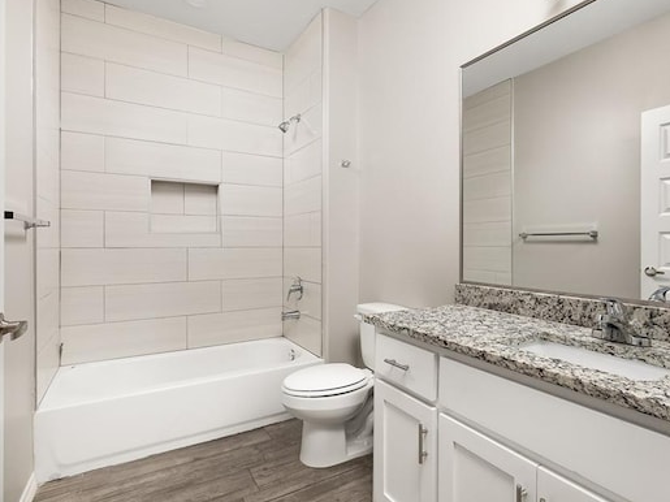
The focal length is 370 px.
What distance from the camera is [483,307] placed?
63.2 inches

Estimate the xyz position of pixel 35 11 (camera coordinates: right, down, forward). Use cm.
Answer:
(-135, -109, 177)

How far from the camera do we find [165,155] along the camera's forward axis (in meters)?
2.71

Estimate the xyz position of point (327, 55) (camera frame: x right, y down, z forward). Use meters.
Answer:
(-0.04, -1.31, 2.45)

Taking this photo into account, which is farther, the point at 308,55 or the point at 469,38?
the point at 308,55

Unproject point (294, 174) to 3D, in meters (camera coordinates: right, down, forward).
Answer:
(-0.30, -0.60, 2.90)

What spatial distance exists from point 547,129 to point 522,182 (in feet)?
0.73

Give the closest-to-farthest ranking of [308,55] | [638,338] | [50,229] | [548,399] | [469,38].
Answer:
[548,399] < [638,338] < [469,38] < [50,229] < [308,55]

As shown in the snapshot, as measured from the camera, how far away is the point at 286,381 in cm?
189

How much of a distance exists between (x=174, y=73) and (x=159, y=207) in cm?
97

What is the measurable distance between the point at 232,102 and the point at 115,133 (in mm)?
835

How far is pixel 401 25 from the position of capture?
7.02 feet

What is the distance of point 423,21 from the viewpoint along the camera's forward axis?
6.44 ft

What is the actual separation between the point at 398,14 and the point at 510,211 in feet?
4.72

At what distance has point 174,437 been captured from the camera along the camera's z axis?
6.93 ft

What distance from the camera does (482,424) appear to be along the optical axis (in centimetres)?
99

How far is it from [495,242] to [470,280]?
0.22 metres

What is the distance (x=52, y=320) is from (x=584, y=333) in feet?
8.69

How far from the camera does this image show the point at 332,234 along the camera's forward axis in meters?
2.49

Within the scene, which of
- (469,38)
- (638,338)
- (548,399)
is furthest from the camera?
(469,38)

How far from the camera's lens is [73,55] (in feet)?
8.08

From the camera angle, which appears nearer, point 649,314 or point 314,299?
point 649,314

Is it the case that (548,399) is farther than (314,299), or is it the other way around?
(314,299)
